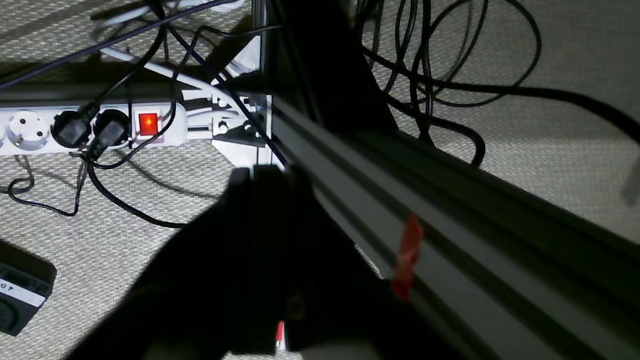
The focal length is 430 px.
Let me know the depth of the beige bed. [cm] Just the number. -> not visible
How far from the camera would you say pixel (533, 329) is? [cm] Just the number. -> 16.5
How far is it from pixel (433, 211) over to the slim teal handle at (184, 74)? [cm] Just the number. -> not in view
